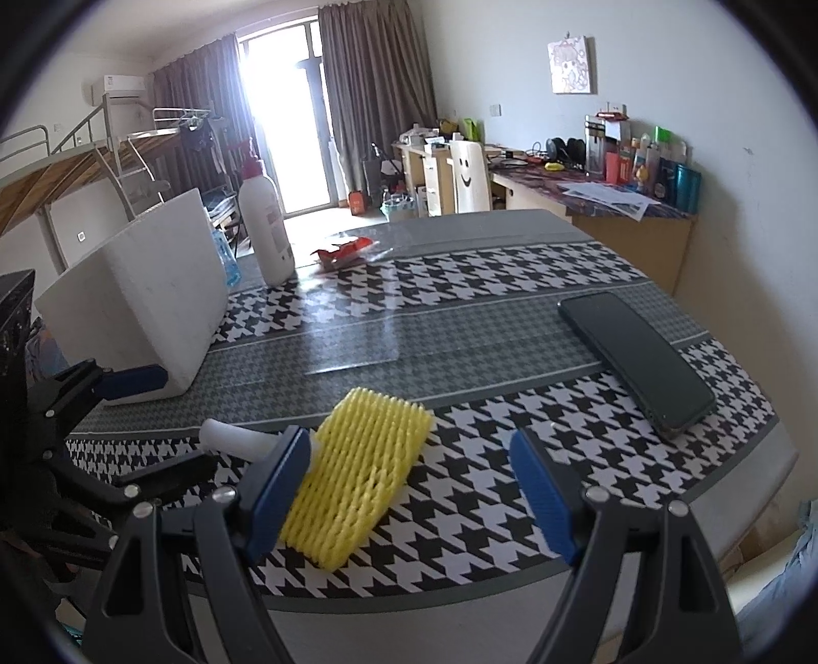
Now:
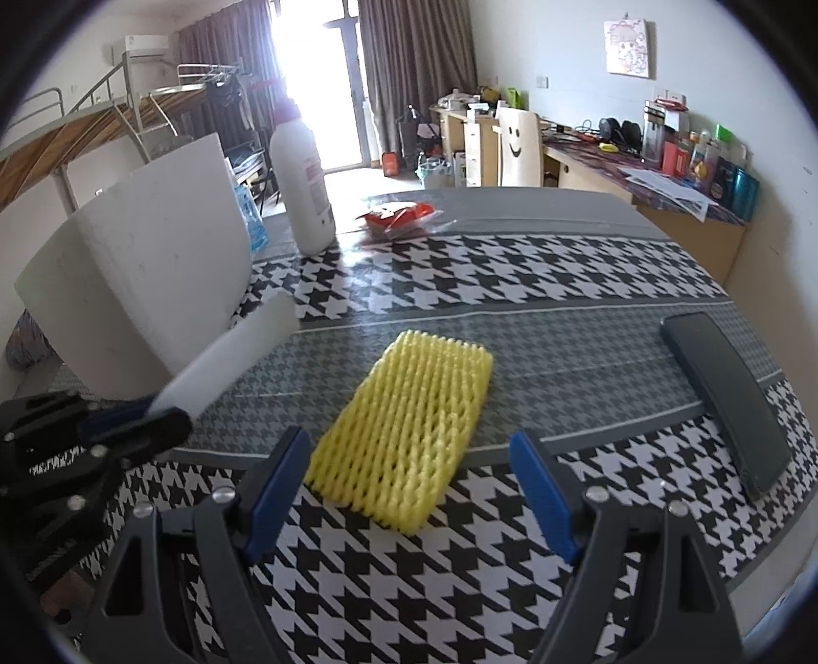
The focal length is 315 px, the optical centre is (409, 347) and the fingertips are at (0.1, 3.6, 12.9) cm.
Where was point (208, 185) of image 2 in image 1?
[193, 231]
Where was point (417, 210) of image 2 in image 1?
[358, 243]
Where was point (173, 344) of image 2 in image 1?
[173, 349]
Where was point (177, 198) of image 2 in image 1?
[171, 241]
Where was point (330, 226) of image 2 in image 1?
[289, 261]
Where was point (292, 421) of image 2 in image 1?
[258, 399]
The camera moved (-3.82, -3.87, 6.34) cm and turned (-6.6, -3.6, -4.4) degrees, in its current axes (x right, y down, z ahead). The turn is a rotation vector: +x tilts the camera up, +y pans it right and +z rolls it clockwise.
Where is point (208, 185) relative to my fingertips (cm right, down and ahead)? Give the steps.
Match in image 1: (193, 231)
Lens distortion: too large to triangulate
Depth by eye ~ 19.5 cm
Right of the camera ~ -16.8 cm
Down from the camera ~ -13.6 cm
From the fingertips = (right, down, depth) - fingertips = (-16.8, -13.6, 19.5) - (0.1, 3.6, 12.9) = (-16.9, -17.2, 6.6) cm
Between the fingers? no
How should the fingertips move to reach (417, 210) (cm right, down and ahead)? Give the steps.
Match in image 1: (358, 243)
Lens distortion: too large to triangulate
Depth by eye ~ 30.7 cm
Right of the camera ~ 0.8 cm
Down from the camera ~ -14.4 cm
From the fingertips = (right, down, depth) - fingertips = (0.8, -14.4, 30.7) - (0.1, 3.6, 12.9) = (0.7, -18.0, 17.8) cm
Between the fingers? no
